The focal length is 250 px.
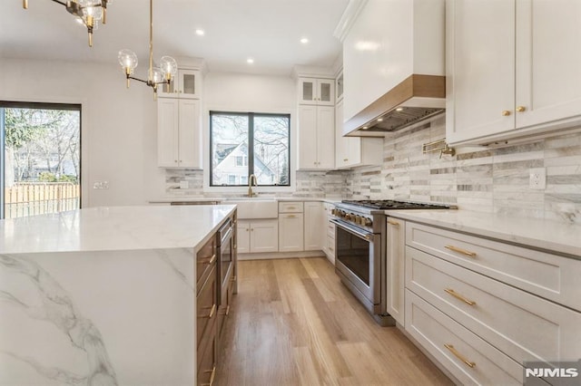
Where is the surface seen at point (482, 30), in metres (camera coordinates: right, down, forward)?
(1.09, -0.93, 1.44)

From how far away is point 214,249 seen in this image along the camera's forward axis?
1.38 m

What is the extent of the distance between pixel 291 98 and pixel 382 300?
348 cm

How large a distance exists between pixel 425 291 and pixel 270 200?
8.24 feet

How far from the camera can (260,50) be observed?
3488mm

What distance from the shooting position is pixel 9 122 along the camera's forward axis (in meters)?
3.85

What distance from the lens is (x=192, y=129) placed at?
3795 mm

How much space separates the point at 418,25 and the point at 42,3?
3668 millimetres

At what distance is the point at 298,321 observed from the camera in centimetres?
204

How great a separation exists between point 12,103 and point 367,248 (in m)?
5.38

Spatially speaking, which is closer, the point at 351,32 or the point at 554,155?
the point at 554,155

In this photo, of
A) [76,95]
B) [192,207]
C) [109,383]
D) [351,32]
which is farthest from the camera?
[76,95]

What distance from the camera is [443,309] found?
141cm

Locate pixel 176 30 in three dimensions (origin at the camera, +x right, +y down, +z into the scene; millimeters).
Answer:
(-1372, -1963, 3047)

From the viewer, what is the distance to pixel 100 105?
392cm

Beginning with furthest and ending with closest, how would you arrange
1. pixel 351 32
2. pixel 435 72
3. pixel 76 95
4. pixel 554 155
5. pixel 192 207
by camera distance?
1. pixel 76 95
2. pixel 351 32
3. pixel 192 207
4. pixel 435 72
5. pixel 554 155

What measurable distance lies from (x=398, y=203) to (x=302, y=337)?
4.82ft

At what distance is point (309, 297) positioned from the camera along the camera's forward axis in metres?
2.46

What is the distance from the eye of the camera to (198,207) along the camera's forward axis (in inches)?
86.9

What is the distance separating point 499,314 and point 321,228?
109 inches

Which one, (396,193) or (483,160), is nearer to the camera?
(483,160)

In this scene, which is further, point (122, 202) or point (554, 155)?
point (122, 202)

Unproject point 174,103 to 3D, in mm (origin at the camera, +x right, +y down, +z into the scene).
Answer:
(-1713, -1324, 3744)
